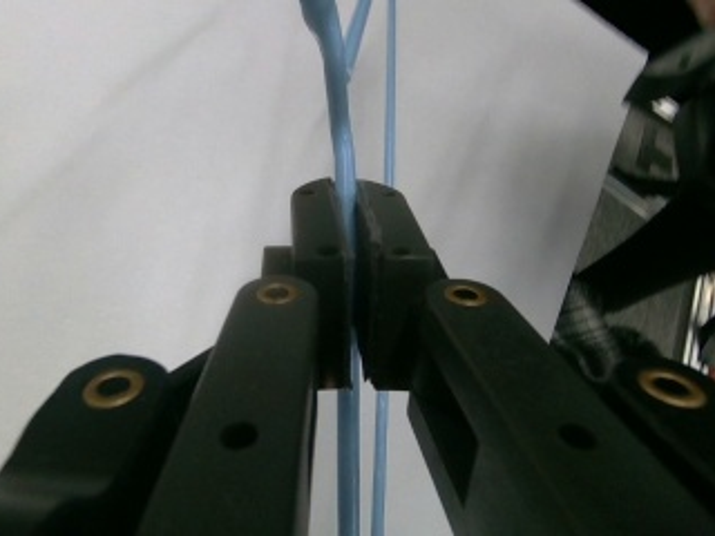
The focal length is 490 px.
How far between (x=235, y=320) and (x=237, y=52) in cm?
27.6

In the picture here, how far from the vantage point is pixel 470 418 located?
65mm

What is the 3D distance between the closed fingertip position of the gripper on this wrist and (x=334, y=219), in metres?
0.008

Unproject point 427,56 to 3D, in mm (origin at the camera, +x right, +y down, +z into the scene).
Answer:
(52, -158, 367)

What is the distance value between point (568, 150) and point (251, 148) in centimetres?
25.5

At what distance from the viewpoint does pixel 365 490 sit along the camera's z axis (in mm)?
247

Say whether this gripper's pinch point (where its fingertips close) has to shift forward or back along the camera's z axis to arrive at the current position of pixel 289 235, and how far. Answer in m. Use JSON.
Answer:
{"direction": "forward", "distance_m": 0.168}

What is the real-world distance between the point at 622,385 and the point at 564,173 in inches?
13.82

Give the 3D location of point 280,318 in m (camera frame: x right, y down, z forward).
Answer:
(-0.012, 0.008, 0.074)

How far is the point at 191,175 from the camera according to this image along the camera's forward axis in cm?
26.2

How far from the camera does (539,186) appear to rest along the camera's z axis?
37.0 centimetres

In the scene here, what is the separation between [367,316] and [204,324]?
168 mm

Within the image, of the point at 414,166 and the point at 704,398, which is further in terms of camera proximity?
the point at 414,166

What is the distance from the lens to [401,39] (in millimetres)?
363

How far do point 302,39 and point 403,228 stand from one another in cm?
27.6

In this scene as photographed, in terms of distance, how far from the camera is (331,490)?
239 mm

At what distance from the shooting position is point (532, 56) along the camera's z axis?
417 millimetres

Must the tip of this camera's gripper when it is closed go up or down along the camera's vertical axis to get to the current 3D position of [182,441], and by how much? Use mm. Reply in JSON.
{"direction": "down", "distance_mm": 24}

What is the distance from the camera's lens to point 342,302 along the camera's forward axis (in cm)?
9.0

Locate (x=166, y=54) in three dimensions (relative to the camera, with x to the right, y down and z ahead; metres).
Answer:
(-0.114, -0.128, 0.280)

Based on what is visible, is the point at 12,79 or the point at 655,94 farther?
the point at 12,79

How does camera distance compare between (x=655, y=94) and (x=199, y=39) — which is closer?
(x=655, y=94)

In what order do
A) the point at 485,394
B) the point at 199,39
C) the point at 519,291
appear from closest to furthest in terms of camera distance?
the point at 485,394, the point at 199,39, the point at 519,291

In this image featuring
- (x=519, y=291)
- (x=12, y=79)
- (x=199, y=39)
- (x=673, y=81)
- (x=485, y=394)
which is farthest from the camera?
(x=519, y=291)

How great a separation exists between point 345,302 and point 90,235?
194 mm

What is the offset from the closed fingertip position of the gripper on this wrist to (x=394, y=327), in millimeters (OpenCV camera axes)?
(11, 15, -17)

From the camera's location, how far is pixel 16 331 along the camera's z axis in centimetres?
20.5
